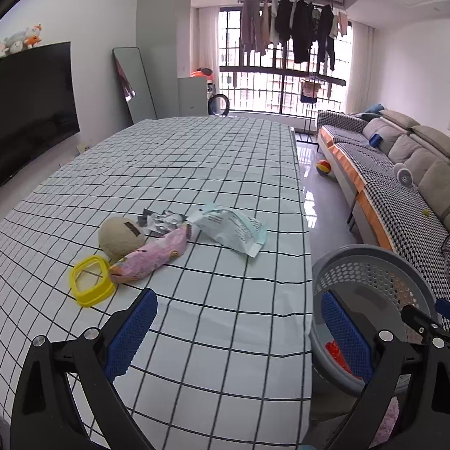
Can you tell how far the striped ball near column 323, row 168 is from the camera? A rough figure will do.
210 cm
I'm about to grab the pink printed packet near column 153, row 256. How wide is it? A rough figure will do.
3 cm
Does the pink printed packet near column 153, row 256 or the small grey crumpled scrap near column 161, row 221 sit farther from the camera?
The small grey crumpled scrap
